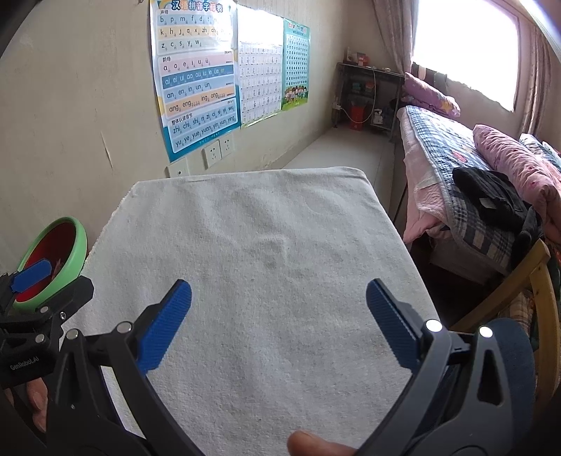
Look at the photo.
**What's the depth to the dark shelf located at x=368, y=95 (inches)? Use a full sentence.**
In camera coordinates, the dark shelf located at x=368, y=95 has a depth of 73.7 in.

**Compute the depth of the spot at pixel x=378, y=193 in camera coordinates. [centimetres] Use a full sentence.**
The camera is separated from the spot at pixel x=378, y=193 by 119.0 cm.

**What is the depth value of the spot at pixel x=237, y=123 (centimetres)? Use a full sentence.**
From where the picture was taken, the spot at pixel x=237, y=123 is about 85.8 cm away.

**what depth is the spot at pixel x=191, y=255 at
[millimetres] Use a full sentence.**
The camera is separated from the spot at pixel x=191, y=255 by 288 mm.

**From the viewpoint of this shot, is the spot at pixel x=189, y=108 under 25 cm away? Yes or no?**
no

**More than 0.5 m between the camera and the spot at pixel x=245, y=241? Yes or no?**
no

